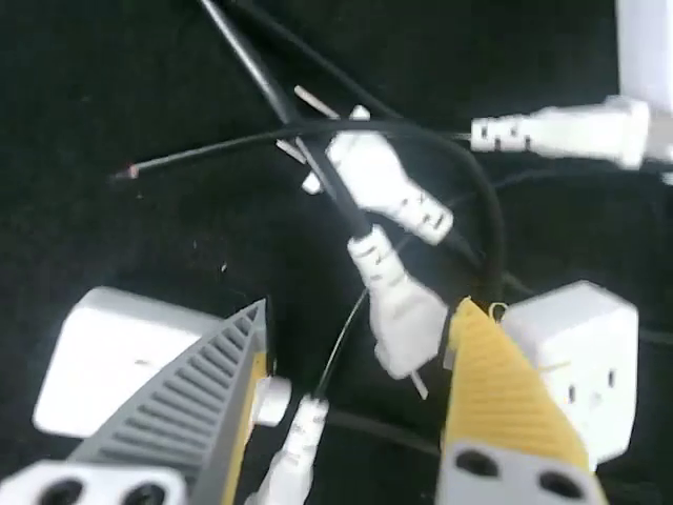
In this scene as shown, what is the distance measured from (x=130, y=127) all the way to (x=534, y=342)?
0.120 metres

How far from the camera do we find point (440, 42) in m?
0.131

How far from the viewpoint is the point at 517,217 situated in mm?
142

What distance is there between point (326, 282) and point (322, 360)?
0.024 metres

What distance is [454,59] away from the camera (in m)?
0.132

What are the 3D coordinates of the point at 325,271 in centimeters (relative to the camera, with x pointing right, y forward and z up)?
(0.0, 13.9, -0.8)

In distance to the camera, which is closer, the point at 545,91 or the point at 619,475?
the point at 545,91

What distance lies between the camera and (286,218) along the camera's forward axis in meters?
0.136

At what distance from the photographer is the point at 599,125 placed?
0.125m

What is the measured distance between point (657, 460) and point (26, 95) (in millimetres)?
223

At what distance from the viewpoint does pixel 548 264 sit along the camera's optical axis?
0.145 metres

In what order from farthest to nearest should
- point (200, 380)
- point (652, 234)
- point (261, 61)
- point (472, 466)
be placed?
point (652, 234)
point (261, 61)
point (200, 380)
point (472, 466)

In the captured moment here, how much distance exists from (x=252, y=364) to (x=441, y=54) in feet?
0.315

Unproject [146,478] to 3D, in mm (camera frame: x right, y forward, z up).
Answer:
(-26, 70, -34)

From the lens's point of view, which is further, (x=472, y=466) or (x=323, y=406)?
(x=323, y=406)

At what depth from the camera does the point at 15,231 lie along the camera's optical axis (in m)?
0.128

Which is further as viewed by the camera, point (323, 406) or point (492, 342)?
point (323, 406)

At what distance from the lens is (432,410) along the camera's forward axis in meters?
0.150

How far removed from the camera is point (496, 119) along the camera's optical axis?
0.445 ft

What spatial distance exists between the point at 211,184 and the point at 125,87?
0.033m

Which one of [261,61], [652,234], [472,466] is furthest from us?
[652,234]

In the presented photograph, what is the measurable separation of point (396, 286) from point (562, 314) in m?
0.044

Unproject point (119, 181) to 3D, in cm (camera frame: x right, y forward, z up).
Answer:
(-5.5, 12.9, 1.7)
